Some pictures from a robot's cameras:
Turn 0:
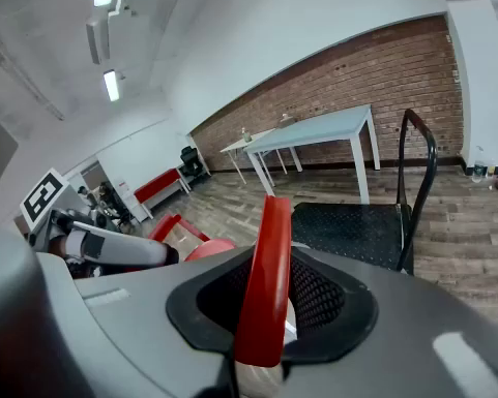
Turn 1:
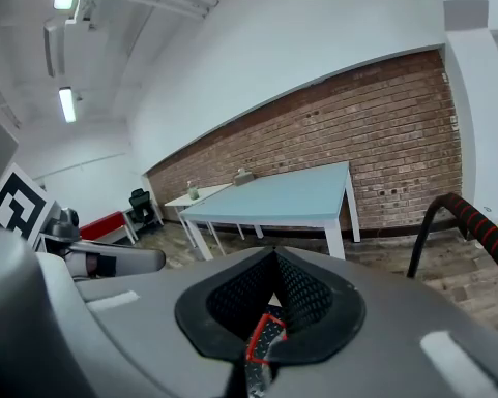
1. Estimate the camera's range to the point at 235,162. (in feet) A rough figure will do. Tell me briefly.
About 6 feet.
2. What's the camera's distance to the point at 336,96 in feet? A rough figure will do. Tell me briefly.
Maybe 3 feet.
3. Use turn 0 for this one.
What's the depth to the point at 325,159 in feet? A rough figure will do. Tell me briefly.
Roughly 6 feet from the viewpoint.
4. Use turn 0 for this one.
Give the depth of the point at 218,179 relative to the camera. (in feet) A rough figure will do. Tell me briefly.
13 feet from the camera.
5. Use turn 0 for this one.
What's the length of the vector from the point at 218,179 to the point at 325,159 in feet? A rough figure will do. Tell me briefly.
I get 9 feet.
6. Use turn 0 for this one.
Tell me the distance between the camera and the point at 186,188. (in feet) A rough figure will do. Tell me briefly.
The depth is 13 feet.
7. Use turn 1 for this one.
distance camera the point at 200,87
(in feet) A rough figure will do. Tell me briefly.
5 feet.
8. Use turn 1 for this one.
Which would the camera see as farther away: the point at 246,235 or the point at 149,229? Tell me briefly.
That would be the point at 149,229.
